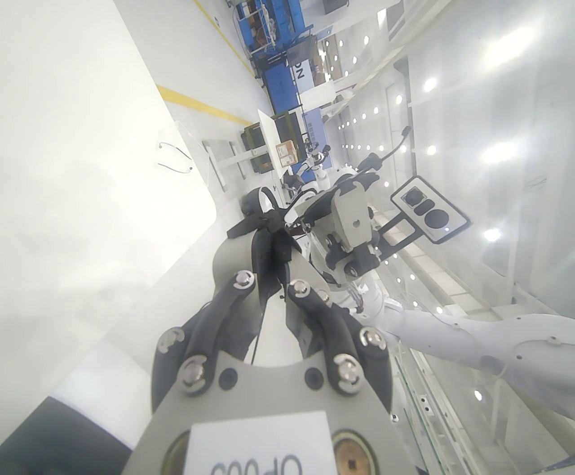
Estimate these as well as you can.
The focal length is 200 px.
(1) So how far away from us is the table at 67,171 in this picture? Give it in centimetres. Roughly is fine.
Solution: Its depth is about 22 centimetres.
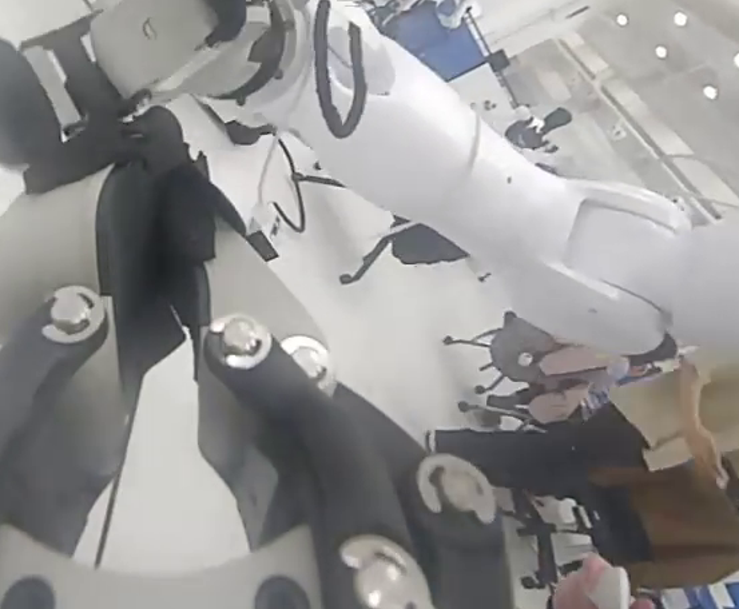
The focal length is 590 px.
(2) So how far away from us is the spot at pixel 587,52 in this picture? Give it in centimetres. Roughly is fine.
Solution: Its depth is about 629 centimetres.
